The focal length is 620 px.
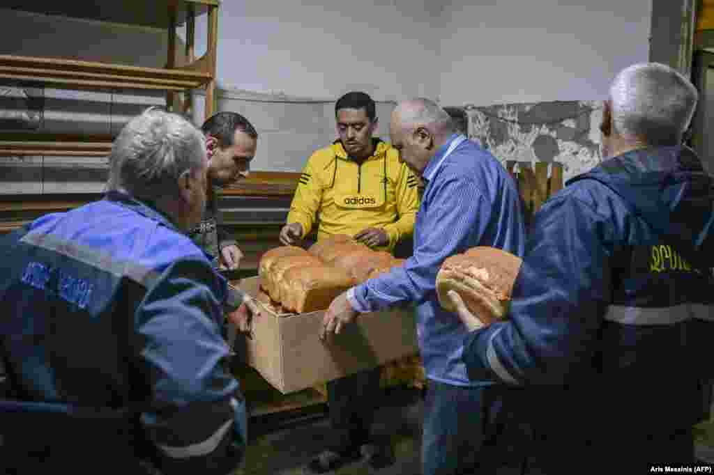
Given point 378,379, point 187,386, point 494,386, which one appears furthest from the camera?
point 378,379

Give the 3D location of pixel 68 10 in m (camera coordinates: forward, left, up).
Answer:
(3.19, 1.48, 1.17)

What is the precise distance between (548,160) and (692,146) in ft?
2.68

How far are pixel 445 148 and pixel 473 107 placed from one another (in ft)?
8.29

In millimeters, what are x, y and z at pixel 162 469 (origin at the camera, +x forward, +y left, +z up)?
(1151, 362, -432)

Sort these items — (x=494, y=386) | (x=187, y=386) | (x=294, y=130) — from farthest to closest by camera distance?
(x=294, y=130) > (x=494, y=386) > (x=187, y=386)

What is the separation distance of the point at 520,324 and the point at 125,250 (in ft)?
2.56

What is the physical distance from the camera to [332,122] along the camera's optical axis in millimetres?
4297

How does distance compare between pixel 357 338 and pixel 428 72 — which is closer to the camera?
pixel 357 338

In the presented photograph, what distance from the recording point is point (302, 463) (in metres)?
2.99

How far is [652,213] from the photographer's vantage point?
1217 millimetres

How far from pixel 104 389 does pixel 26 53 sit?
8.76 feet

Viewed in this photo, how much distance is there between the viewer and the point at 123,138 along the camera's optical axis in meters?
1.25

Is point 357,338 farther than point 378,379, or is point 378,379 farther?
point 378,379

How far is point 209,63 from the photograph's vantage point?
318 centimetres

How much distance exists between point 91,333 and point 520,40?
3754mm

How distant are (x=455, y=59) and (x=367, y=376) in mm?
2799

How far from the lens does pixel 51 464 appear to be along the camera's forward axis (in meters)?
1.13

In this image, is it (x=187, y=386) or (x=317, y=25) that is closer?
(x=187, y=386)

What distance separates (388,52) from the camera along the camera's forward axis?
4629mm

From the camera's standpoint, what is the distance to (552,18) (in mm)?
3957

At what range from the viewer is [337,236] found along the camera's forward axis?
299cm

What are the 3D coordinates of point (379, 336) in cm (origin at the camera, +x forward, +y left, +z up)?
(226, -8, -36)
